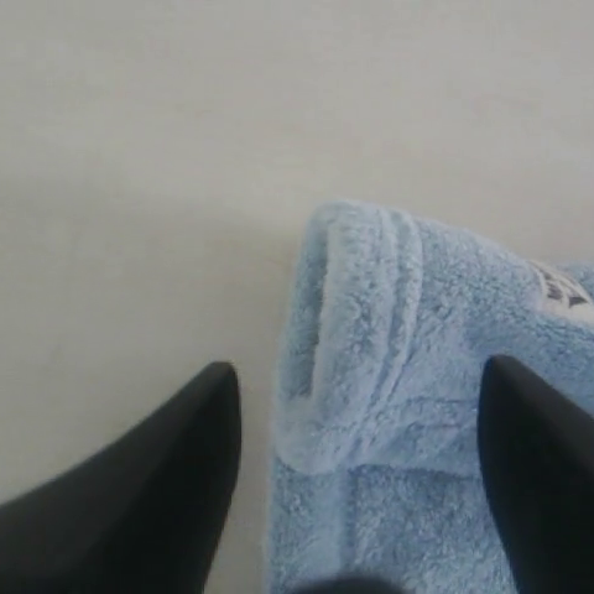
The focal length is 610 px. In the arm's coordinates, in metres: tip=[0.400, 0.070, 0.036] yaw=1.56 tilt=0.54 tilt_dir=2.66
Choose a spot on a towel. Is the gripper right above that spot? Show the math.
Towel: pixel (387, 421)
Going straight down, the gripper lands at: (351, 422)
Gap right in the picture ≈ 0.010 m
Gap up in the picture ≈ -0.001 m
Picture right, in the arm's axes = (cos(yaw), sin(yaw)) = (cos(1.56), sin(1.56)) = (0.011, 1.000)
Picture up, in the arm's axes = (-sin(yaw), cos(yaw)) = (-1.000, 0.011)
Move = gap right × picture right + gap up × picture up = 0.010 × (0.011, 1.000) + (-0.001) × (-1.000, 0.011) = (0.001, 0.010) m
Goal = tip + move = (0.400, 0.070) + (0.001, 0.010) = (0.401, 0.080) m
Distance to move = √(0.001² + 0.010²) = 0.010 m
Lined up (within 0.02 m)? 0.010 < 0.02, so yes
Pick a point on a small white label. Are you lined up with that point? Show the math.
Small white label: pixel (562, 292)
Going straight down, the gripper lands at: (351, 422)
Gap right in the picture ≈ 0.052 m
Gap up in the picture ≈ 0.030 m
Picture right, in the arm's axes = (cos(yaw), sin(yaw)) = (cos(1.56), sin(1.56)) = (0.011, 1.000)
Picture up, in the arm's axes = (-sin(yaw), cos(yaw)) = (-1.000, 0.011)
Move = gap right × picture right + gap up × picture up = 0.052 × (0.011, 1.000) + 0.030 × (-1.000, 0.011) = (-0.029, 0.052) m
Goal = tip + move = (0.400, 0.070) + (-0.029, 0.052) = (0.371, 0.122) m
Distance to move = √((-0.029)² + 0.052²) = 0.060 m
Lined up (within 0.02 m)? 0.060 ≥ 0.02, so no
